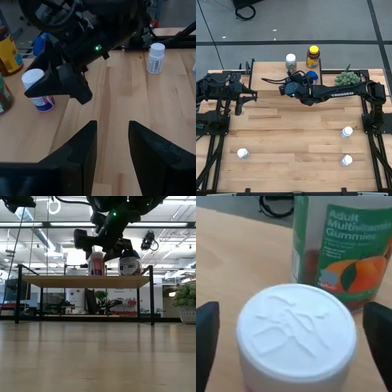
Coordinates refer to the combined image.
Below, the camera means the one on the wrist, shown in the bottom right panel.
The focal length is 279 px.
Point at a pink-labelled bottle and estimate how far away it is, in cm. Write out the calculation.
Location: (295, 339)
Opposite edges: (236, 332), (352, 361)
Apparent size = √((352 - 236)² + (361 - 332)²) = 120 px
Physical size ≈ 3.6 cm
Depth = focal length · physical size / apparent size = 279 · 3.6 / 120 = 8.4 cm
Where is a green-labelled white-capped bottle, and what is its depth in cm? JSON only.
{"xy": [360, 210], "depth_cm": 13.2}
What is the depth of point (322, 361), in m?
0.08
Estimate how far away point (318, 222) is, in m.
0.14
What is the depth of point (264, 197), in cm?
213.8
